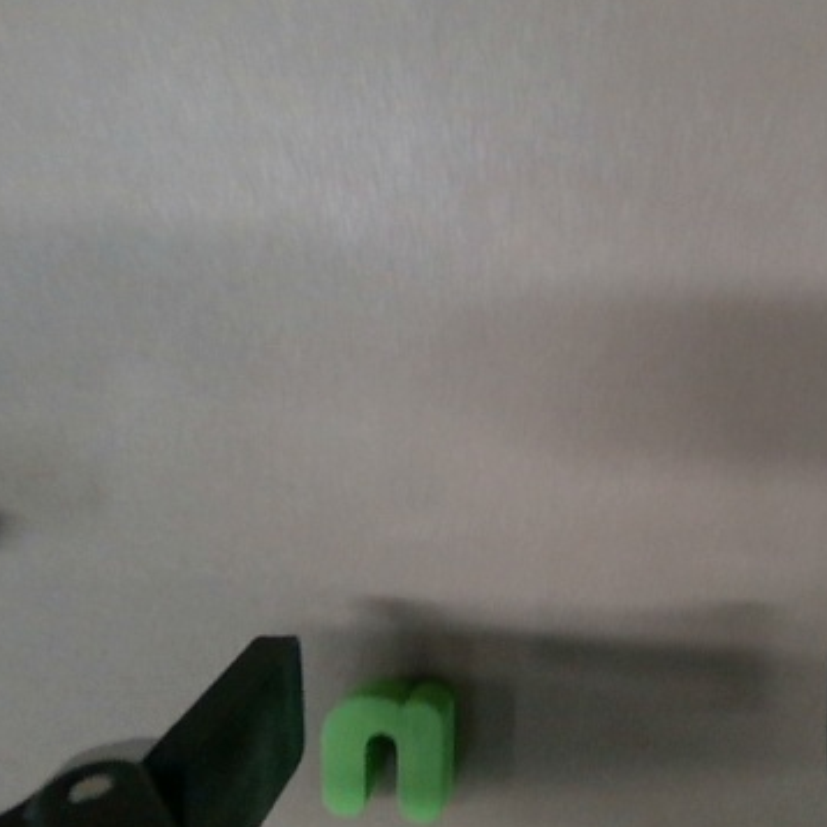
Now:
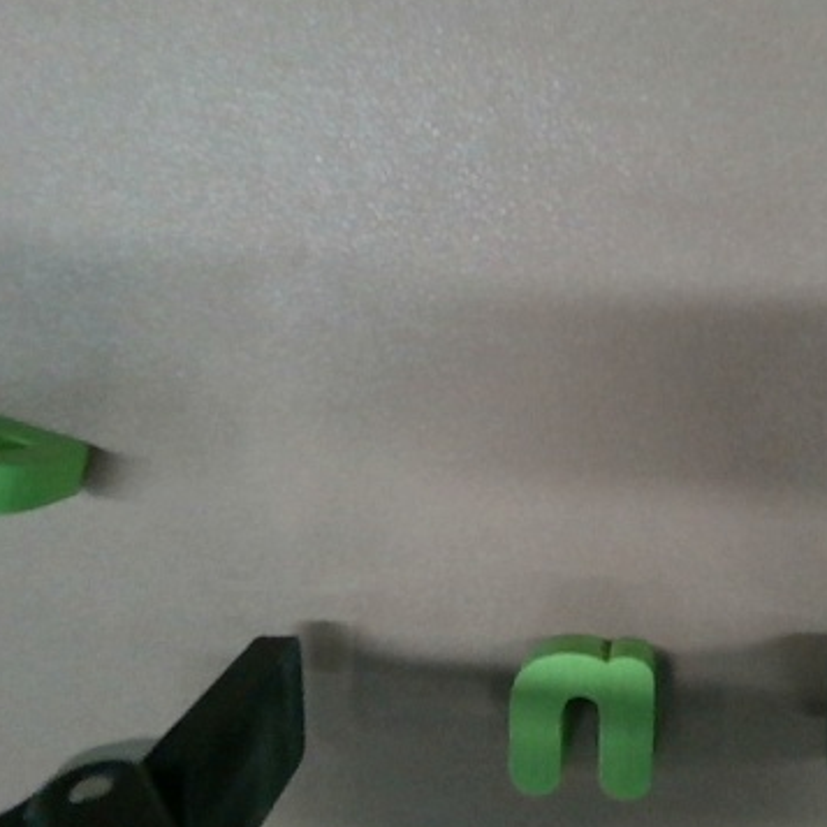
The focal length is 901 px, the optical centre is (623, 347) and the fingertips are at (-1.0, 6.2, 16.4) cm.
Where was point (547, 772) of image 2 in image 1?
[353, 799]
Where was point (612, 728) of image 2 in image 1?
[408, 763]
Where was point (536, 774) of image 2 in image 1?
[344, 800]
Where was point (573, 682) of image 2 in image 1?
[373, 723]
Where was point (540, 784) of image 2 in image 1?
[348, 808]
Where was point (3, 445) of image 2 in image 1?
out of view
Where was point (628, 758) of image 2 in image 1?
[421, 788]
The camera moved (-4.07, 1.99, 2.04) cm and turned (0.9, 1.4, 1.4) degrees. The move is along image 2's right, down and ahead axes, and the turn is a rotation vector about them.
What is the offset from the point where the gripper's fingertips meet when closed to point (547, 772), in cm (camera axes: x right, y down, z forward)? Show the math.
Same point in image 1: (353, 799)
Lens distortion: small
Without the rotation = (353, 799) rotated by (-0.9, -1.4, -1.4) degrees = (338, 827)
Parallax in x = 338 - 547 = -209 px
Pixels from centre = 338 - 623 = -285 px
Depth = (focal length × move right - pixels from centre × move ahead) / parallax = (901 × (-4.07) - (-285) × 2.04) / (-209) = (-3667.07 - (-581.4)) / (-209) = -3085.67 / (-209) = 14.8 cm
Right of the camera = (x - centre x) × depth / focal length = (547 - 623) × 14.8 / 901 = -1.2 cm
Down from the camera = (y - centre y) × depth / focal length = (772 - 347) × 14.8 / 901 = 7.0 cm
Offset = (right, down, depth) - fingertips = (-1.2, 7.0, 14.8) - (-1.0, 6.2, 16.4) = (-0.2, 0.8, -1.6) cm
Would closing now pinch that exact spot? yes
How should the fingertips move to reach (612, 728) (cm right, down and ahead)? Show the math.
Same point in image 1: (408, 763)
Lens distortion: small
Without the rotation = (408, 763) rotated by (-0.9, -1.4, -1.4) degrees = (393, 788)
Parallax in x = 393 - 612 = -219 px
Pixels from centre = 393 - 623 = -230 px
Depth = (focal length × move right - pixels from centre × move ahead) / parallax = (901 × (-4.07) - (-230) × 2.04) / (-219) = (-3667.07 - (-469.2)) / (-219) = -3197.87 / (-219) = 14.6 cm
Right of the camera = (x - centre x) × depth / focal length = (612 - 623) × 14.6 / 901 = -0.2 cm
Down from the camera = (y - centre y) × depth / focal length = (728 - 347) × 14.6 / 901 = 6.2 cm
Offset = (right, down, depth) - fingertips = (-0.2, 6.2, 14.6) - (-1.0, 6.2, 16.4) = (0.8, 0.0, -1.8) cm
Would closing now pinch that exact spot? yes
